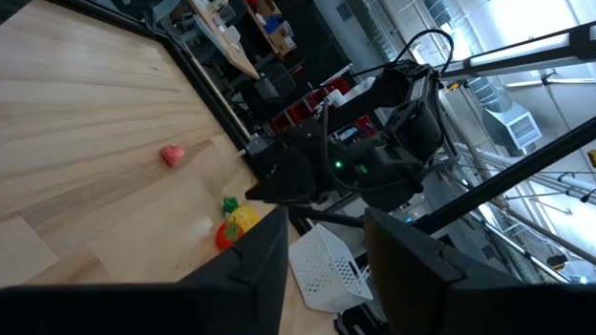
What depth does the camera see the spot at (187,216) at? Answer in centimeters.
approx. 40.3 centimeters
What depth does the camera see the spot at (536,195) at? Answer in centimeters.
approx. 379.6 centimeters
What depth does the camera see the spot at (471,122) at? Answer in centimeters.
approx. 435.1 centimeters
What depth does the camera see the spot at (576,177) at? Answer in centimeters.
approx. 314.8 centimeters
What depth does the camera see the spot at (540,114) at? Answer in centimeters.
approx. 346.4 centimeters
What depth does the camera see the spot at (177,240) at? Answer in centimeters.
approx. 35.7 centimeters
